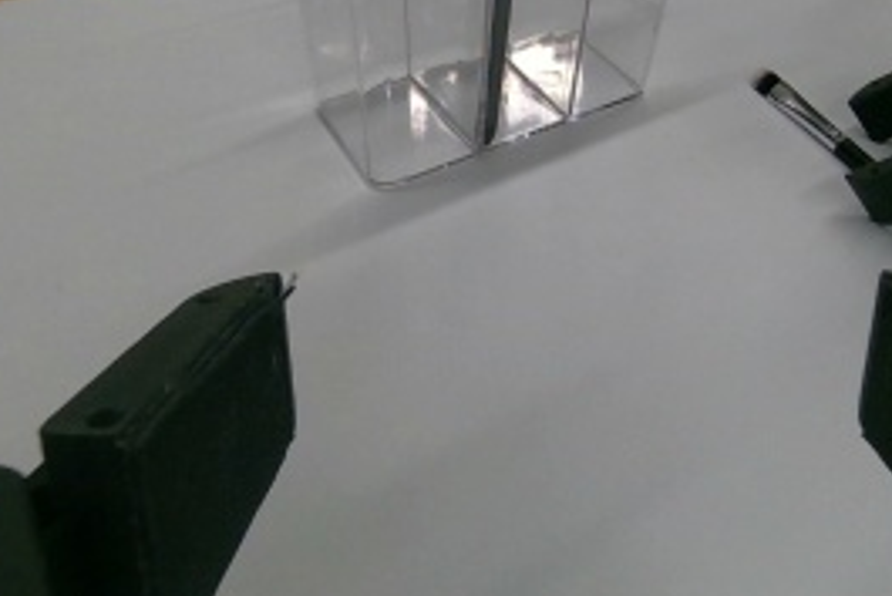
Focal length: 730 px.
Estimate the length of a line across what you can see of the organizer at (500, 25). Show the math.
Actual span ≈ 13.1 cm
Opposite edges: (307, 25), (658, 25)
Span in the image = 658 - 307 = 351 px
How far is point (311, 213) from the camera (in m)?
0.254
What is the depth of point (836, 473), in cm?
20.1
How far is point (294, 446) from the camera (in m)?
0.196
